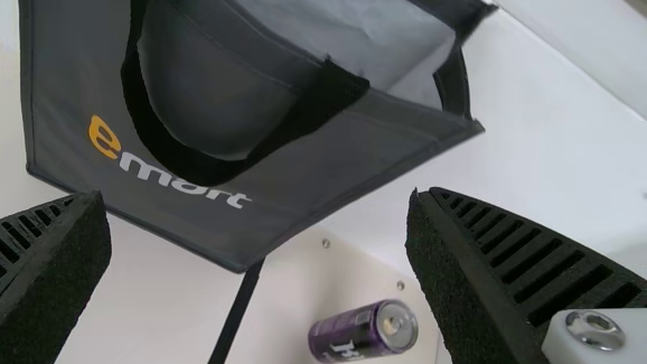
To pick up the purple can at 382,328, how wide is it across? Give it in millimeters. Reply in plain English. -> Width-wise, the purple can at 382,328 comes in at 53 mm.
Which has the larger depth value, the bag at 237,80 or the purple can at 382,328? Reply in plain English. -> Ranking the bag at 237,80 and the purple can at 382,328 by depth, the farther comes out as the purple can.
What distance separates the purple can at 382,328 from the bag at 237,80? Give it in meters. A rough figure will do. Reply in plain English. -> The real-world distance between the purple can at 382,328 and the bag at 237,80 is approximately 0.33 m.
